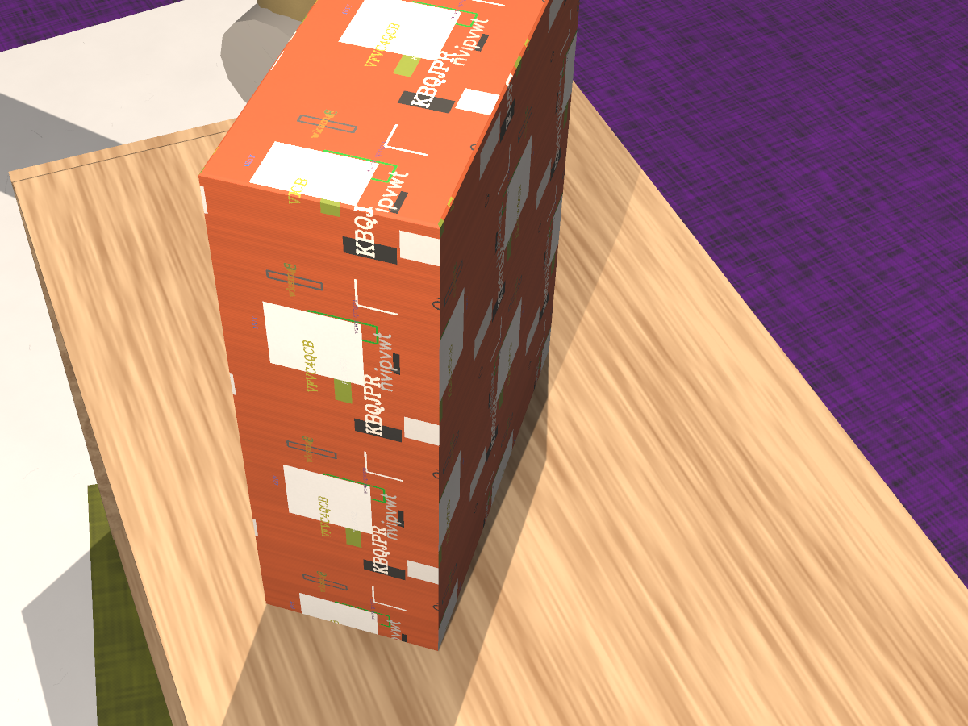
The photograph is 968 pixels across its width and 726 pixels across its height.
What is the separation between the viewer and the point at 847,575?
0.539m

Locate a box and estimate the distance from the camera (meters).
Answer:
[390, 291], 0.383 meters

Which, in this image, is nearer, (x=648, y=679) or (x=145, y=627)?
(x=648, y=679)

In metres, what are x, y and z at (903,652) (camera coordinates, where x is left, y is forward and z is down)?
(-0.152, 0.517, 0.105)

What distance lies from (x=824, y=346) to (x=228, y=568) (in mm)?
1504

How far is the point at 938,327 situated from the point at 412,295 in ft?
5.589

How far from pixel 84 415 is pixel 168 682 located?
0.161 metres

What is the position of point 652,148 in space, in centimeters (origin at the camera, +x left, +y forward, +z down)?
(-26.2, 220.5, -33.3)

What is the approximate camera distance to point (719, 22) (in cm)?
243.9

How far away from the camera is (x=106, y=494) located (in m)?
0.862

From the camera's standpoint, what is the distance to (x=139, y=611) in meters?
0.850

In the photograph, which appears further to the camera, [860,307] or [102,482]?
[860,307]

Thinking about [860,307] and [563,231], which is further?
[860,307]

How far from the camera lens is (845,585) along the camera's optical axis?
1.759ft

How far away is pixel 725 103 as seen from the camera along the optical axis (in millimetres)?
2285

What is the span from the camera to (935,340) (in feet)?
6.371

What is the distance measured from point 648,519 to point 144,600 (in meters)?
0.411

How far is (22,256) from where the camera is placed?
1066 mm
